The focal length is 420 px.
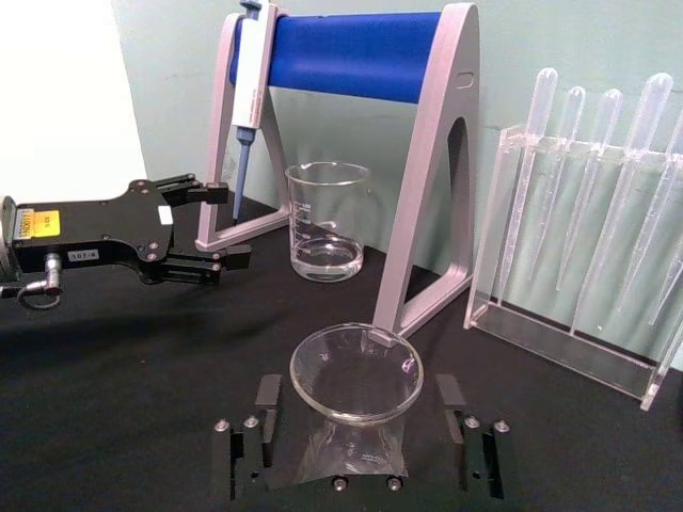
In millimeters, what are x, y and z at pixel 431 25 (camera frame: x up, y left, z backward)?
(175, -70, -315)

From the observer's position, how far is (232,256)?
304mm

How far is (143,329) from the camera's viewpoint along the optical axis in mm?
391

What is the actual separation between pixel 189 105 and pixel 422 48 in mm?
571

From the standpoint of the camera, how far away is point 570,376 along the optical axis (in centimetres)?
34.5

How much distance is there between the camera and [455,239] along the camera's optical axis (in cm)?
44.5

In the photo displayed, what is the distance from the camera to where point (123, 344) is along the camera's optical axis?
37.2cm

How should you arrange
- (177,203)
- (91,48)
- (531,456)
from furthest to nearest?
1. (91,48)
2. (177,203)
3. (531,456)

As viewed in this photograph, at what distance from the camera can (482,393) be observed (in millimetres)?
327

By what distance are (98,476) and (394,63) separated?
0.361 metres

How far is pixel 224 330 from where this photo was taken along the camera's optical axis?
1.290 feet

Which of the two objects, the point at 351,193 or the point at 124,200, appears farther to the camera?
the point at 351,193

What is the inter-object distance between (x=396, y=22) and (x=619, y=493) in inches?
14.38

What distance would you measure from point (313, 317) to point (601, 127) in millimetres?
285

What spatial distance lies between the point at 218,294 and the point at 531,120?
336 millimetres

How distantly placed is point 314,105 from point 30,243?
384 mm

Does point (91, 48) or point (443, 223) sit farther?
point (91, 48)

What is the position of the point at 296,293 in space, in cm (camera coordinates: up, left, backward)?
(-4.0, 4.6, -45.2)

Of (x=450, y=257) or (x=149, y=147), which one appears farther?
(x=149, y=147)

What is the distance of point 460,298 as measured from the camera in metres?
0.449

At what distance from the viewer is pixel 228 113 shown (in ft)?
1.578

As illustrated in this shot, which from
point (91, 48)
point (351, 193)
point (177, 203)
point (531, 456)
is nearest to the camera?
point (531, 456)

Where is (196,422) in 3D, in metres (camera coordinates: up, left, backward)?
(-0.119, 0.101, -0.298)
